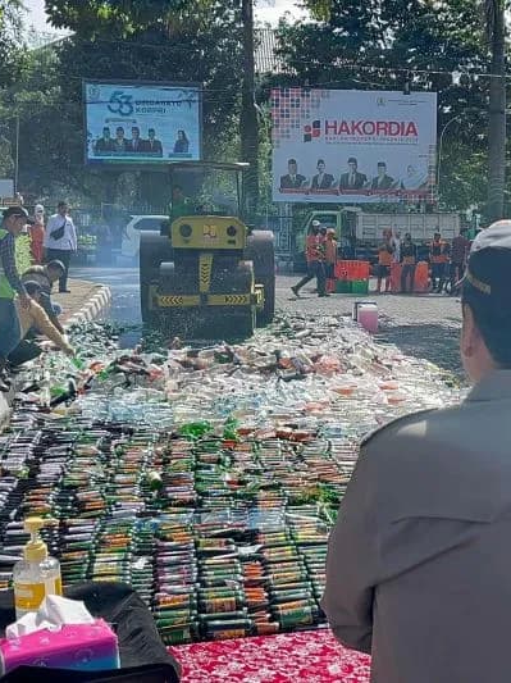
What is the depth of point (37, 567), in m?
3.203
